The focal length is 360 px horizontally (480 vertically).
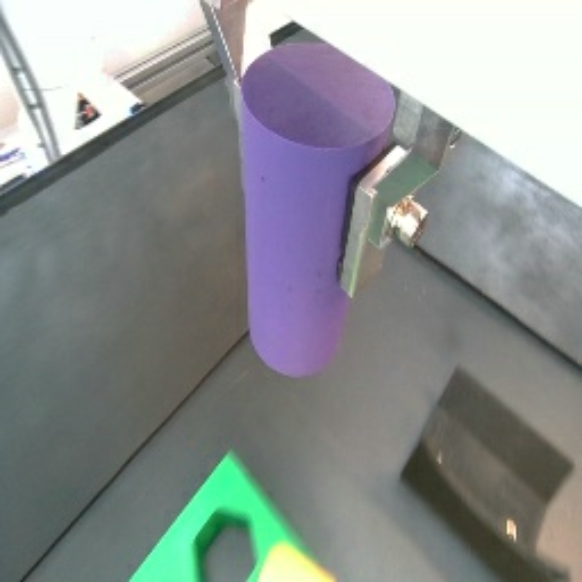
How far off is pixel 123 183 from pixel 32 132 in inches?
9.67

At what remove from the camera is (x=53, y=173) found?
32.9 centimetres

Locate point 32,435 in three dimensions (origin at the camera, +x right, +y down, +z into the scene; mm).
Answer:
(-225, 95, 316)

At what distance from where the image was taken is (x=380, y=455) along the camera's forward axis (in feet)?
1.217

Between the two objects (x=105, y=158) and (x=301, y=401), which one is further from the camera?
(x=301, y=401)

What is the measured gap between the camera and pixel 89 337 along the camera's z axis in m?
0.340

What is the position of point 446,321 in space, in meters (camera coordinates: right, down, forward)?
(0.208, 0.027, 0.453)

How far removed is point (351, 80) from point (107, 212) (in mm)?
297

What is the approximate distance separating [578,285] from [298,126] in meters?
0.455

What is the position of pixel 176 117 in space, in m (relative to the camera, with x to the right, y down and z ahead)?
(-0.117, -0.144, 0.386)

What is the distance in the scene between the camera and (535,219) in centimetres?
43.3

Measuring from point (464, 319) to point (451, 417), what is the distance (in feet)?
0.378

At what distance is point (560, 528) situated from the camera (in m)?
0.339

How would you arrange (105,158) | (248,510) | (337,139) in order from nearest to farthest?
(337,139), (248,510), (105,158)

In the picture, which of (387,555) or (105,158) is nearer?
(387,555)

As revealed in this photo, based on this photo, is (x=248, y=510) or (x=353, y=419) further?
(x=353, y=419)

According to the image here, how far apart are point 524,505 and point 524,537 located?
23 mm

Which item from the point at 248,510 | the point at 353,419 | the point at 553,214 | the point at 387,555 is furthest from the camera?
the point at 553,214

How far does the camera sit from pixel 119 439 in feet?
1.167

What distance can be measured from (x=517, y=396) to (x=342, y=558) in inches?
9.67

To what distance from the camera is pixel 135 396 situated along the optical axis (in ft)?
1.194

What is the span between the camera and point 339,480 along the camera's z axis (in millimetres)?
359

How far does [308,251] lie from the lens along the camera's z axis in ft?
0.452
